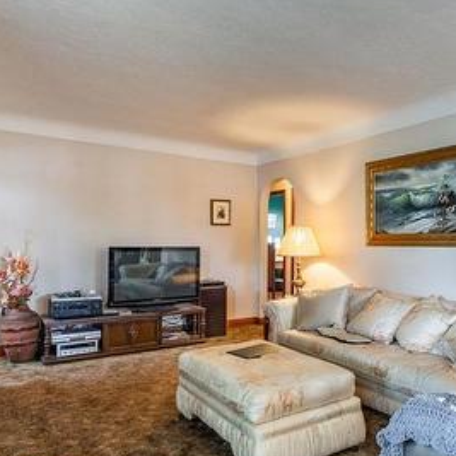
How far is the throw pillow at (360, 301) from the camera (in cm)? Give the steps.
Edges: (375, 288), (347, 318)
True size ≈ 36.1 cm
Size in pixels = √((375 - 347)² + (318 - 288)²) = 41 px
Focal length ≈ 420 px
Distance = focal length · true size / size in pixels = 420 · 36.1 / 41 = 369.8 cm
